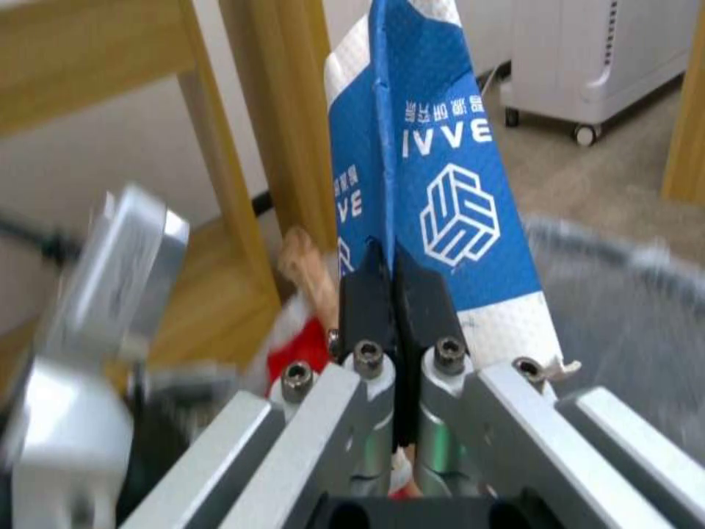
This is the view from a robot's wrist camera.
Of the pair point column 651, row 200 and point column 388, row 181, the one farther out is point column 651, row 200.
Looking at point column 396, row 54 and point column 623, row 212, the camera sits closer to point column 396, row 54.
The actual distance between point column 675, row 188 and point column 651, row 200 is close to 4.4 centimetres.
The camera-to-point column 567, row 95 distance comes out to 96.5 centimetres.
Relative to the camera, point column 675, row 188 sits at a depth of 71.6 centimetres.
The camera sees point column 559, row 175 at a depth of 88.0 centimetres.
